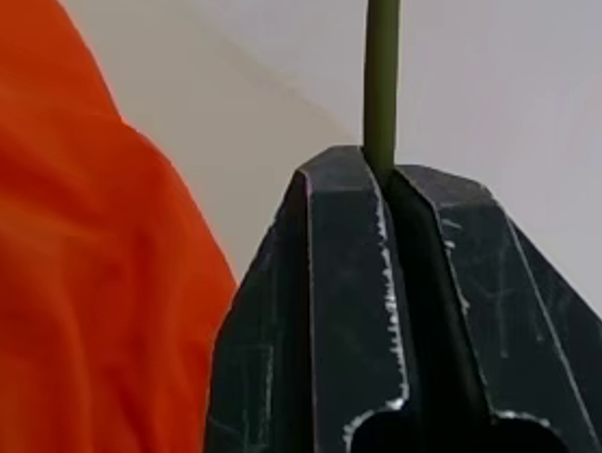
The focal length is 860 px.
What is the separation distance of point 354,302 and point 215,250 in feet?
0.737

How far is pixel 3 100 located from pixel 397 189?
228 mm

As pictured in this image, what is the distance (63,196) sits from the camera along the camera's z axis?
267 millimetres

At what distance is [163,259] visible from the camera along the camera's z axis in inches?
10.55

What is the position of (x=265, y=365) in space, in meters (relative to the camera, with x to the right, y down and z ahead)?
(-0.003, 0.010, 0.065)

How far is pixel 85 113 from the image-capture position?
301 millimetres

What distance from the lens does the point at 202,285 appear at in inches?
10.74

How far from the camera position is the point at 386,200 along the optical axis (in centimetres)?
8.4

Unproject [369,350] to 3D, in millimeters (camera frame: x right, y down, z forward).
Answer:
(5, 9, 63)

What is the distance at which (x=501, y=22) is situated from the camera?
66.4 cm

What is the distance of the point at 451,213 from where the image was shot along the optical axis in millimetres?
74

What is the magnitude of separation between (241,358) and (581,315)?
0.026 metres

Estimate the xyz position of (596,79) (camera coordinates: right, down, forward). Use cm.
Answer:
(22.8, -11.4, 65.0)

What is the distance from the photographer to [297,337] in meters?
0.066

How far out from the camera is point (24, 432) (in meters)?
0.209

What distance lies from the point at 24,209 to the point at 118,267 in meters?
0.032
